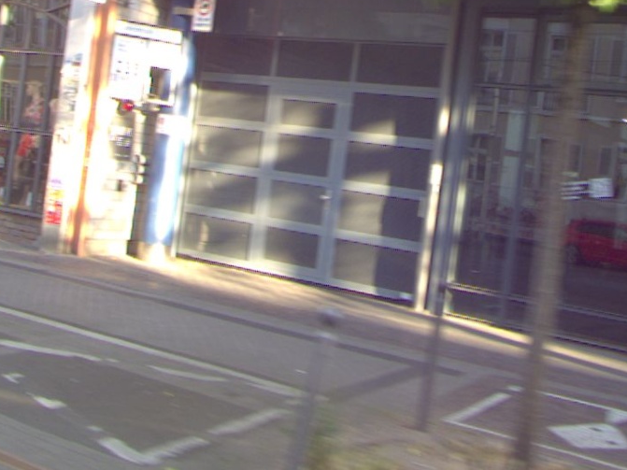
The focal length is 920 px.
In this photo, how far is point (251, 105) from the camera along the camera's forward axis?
14.1 metres

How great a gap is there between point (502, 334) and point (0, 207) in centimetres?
717

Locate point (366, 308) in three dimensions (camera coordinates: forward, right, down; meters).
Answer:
(10.37, 0.59, 0.78)

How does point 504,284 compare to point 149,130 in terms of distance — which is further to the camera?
point 149,130

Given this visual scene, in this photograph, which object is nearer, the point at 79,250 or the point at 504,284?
the point at 504,284

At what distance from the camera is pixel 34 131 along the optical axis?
13.0 m

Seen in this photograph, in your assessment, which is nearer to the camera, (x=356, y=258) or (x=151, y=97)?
(x=356, y=258)

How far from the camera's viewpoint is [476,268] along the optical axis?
1044 centimetres

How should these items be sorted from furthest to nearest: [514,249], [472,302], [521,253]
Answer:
[521,253], [472,302], [514,249]

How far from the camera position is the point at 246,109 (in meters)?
14.0

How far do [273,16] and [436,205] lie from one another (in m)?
3.36

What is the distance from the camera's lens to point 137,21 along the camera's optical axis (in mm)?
11743

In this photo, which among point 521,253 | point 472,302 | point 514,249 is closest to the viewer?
point 514,249

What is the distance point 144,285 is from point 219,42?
4.17 metres

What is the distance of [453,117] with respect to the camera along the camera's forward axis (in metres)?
10.4

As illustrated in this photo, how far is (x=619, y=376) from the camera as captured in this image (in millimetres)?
8361

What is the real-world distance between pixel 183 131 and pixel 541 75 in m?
4.66

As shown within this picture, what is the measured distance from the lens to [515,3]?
10006 millimetres

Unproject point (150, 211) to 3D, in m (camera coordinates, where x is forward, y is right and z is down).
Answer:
(11.89, -2.10, -0.30)

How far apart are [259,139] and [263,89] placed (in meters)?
2.40

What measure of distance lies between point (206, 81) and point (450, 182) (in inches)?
154

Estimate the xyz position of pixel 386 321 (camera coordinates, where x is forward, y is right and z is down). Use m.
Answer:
(9.61, 0.75, 0.86)

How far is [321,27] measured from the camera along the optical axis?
11.5 meters
